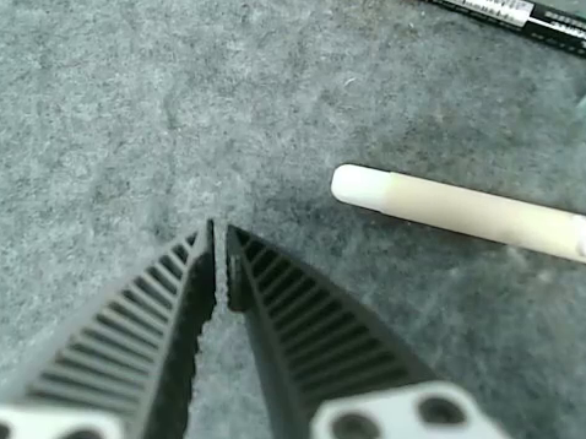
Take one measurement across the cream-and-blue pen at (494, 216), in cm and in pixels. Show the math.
Real span ≈ 1.2 cm
Opposite edges: (489, 239), (500, 196)
Span in the image = sqrt((500 - 489)^2 + (239 - 196)^2) = 44 px
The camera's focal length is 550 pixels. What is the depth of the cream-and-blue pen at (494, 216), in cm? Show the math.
Depth = focal length * real span / span in the image = 550 * 1.2 / 44 = 15.0 cm
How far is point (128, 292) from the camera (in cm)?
10.3
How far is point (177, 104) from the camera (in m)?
0.182
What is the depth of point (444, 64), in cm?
17.6
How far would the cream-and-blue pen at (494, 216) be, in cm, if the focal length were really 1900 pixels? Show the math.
Depth = focal length * real span / span in the image = 1900 * 1.2 / 44 = 51.8 cm
